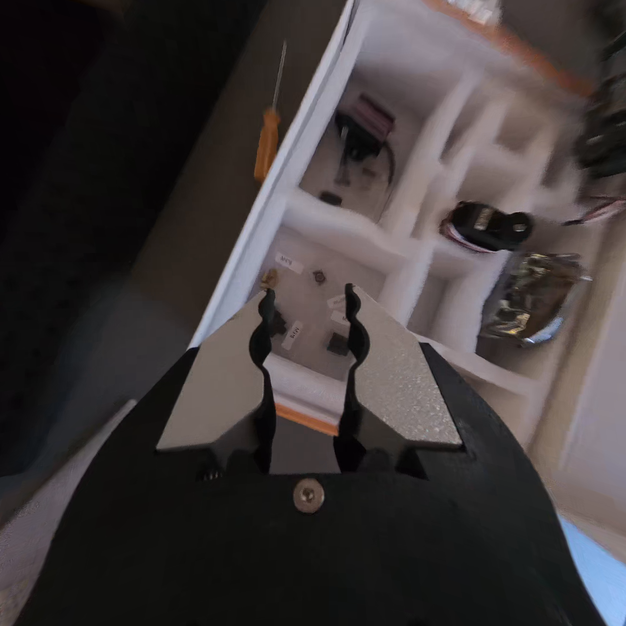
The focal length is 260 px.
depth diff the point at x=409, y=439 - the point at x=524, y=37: -24.2 centimeters.
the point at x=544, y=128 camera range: 22.6 centimeters.
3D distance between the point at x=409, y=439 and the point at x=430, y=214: 20.2 centimeters.
